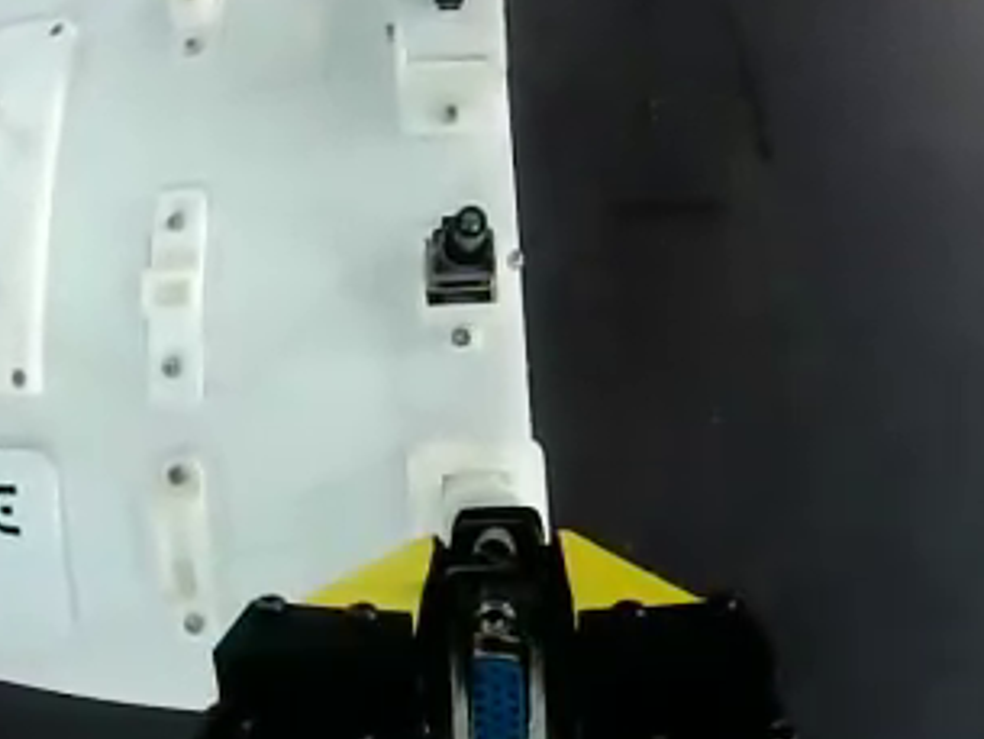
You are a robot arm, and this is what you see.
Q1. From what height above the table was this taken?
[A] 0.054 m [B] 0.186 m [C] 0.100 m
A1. [B] 0.186 m

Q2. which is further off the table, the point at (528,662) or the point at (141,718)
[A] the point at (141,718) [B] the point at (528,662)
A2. [B] the point at (528,662)

